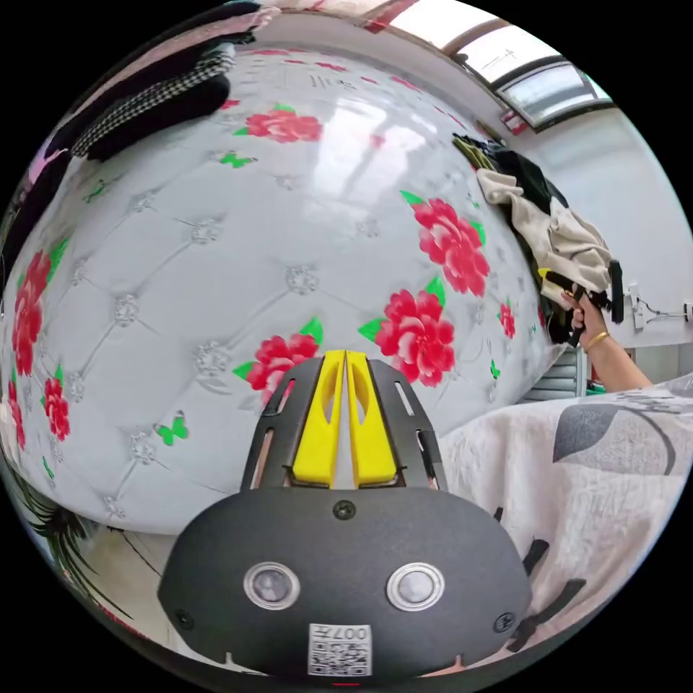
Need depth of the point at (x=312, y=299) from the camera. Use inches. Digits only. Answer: 9.1
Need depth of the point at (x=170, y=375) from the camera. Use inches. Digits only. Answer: 6.3
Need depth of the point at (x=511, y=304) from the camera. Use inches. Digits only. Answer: 16.1
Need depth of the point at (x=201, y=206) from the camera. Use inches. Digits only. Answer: 6.9
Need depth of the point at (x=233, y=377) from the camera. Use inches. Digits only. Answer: 7.5
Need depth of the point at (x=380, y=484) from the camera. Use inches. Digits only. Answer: 2.4
